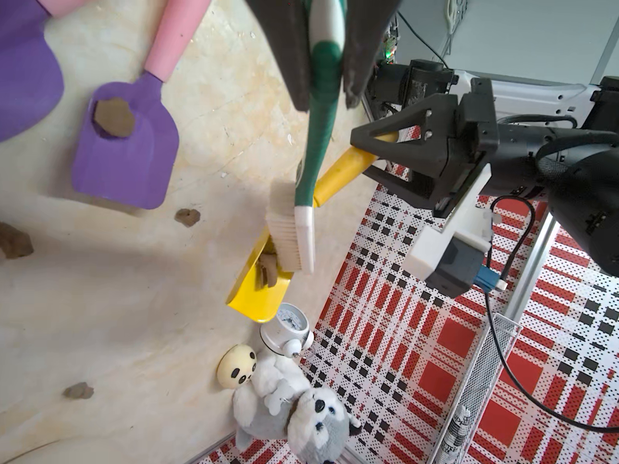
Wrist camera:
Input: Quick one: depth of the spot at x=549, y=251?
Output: 56.2 cm
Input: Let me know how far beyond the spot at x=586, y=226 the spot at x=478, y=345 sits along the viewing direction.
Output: 38.4 cm
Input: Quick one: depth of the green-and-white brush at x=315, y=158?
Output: 11.6 cm
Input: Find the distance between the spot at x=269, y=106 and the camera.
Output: 33.7 cm
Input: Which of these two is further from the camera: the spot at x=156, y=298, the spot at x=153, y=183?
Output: The spot at x=156, y=298
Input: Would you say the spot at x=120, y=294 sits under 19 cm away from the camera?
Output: Nope
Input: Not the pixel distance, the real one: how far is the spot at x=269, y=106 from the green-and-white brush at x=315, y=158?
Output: 25.6 cm
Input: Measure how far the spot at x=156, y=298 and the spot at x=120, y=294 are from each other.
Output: 3.9 cm
